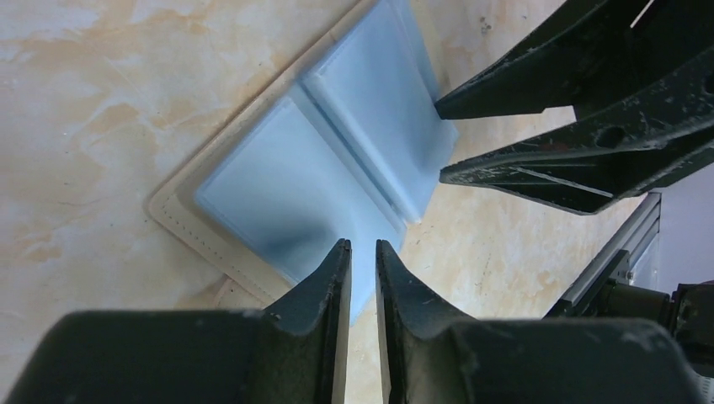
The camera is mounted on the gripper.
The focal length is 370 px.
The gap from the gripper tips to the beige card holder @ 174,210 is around 7 centimeters.
